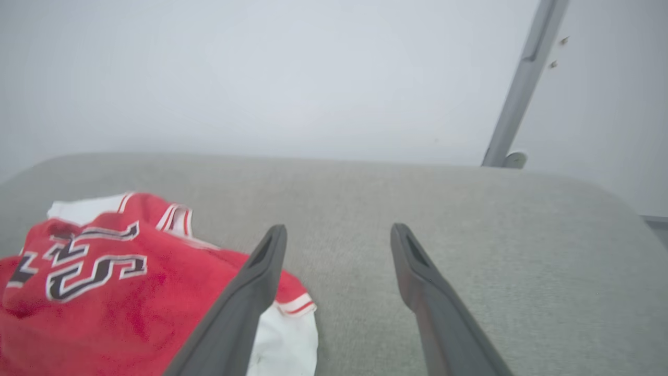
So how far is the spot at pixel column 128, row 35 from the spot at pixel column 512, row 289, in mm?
~717 millimeters
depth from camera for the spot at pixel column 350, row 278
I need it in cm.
~24.7 centimeters
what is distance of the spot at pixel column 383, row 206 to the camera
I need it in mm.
~314 millimeters
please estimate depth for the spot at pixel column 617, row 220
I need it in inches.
~11.1 inches
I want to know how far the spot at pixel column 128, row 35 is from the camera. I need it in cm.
~47.5 centimeters
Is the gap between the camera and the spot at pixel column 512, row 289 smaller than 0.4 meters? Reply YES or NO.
YES
